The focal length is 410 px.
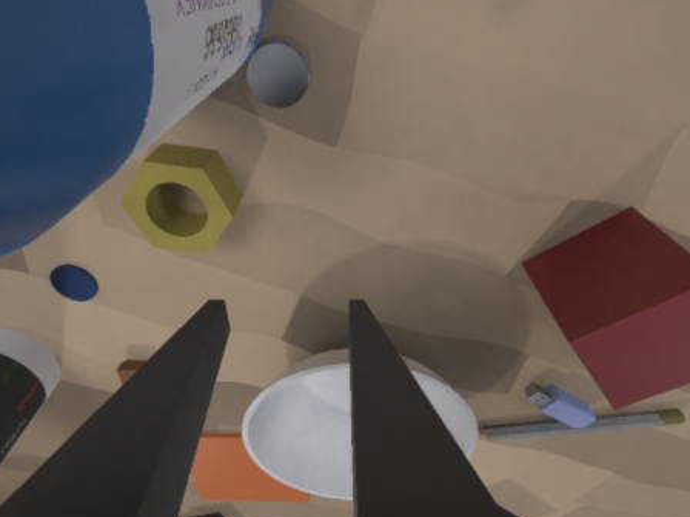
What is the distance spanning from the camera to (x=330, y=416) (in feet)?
0.86

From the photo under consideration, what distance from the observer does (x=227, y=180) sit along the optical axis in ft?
0.55

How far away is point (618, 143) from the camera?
0.17 meters

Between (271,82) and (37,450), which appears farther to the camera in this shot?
(37,450)

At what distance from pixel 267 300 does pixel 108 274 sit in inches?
3.17

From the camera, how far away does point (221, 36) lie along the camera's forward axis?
87 mm

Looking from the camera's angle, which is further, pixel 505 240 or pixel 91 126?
pixel 505 240

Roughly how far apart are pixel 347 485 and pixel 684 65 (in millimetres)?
266

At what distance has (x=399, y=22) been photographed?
0.14m

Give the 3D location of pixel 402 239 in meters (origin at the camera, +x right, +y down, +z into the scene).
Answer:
(0.027, -0.009, 0.191)

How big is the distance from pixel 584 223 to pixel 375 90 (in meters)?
0.11

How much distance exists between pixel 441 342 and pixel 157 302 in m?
0.15

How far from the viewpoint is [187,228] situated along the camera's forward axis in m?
0.17

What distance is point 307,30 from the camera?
5.55 inches

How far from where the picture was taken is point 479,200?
179mm

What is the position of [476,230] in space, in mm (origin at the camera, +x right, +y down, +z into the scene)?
(60, -13, 188)

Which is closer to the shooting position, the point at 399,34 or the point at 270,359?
the point at 399,34
